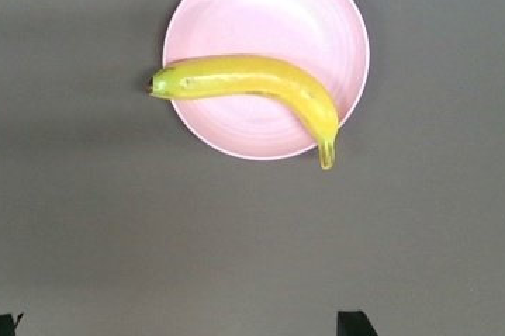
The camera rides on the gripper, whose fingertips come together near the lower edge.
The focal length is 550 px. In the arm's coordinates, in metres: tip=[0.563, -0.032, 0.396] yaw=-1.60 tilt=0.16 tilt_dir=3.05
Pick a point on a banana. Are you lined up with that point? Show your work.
Banana: pixel (227, 73)
Spot straight below the gripper: (201, 83)
Gap right in the picture ≈ 0.025 m
Gap up in the picture ≈ 0.009 m
Picture right, in the arm's axes = (cos(yaw), sin(yaw)) = (cos(-1.60), sin(-1.60)) = (-0.029, -1.000)
Picture up, in the arm's axes = (-sin(yaw), cos(yaw)) = (1.000, -0.029)
Move = gap right × picture right + gap up × picture up = 0.025 × (-0.029, -1.000) + 0.009 × (1.000, -0.029) = (0.008, -0.025) m
Target = tip + move = (0.563, -0.032) + (0.008, -0.025) = (0.571, -0.057) m
Distance to move = √(0.008² + (-0.025)²) = 0.026 m
Lined up (within 0.02 m)? 0.026 ≥ 0.02, so no
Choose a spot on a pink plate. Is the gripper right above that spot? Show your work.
Pink plate: pixel (273, 6)
Spot straight below the gripper: (201, 83)
Gap right in the picture ≈ 0.070 m
Gap up in the picture ≈ 0.067 m
Picture right, in the arm's axes = (cos(yaw), sin(yaw)) = (cos(-1.60), sin(-1.60)) = (-0.029, -1.000)
Picture up, in the arm's axes = (-sin(yaw), cos(yaw)) = (1.000, -0.029)
Move = gap right × picture right + gap up × picture up = 0.070 × (-0.029, -1.000) + 0.067 × (1.000, -0.029) = (0.065, -0.072) m
Target = tip + move = (0.563, -0.032) + (0.065, -0.072) = (0.628, -0.104) m
Distance to move = √(0.065² + (-0.072)²) = 0.097 m
Lined up (within 0.02 m)? 0.097 ≥ 0.02, so no
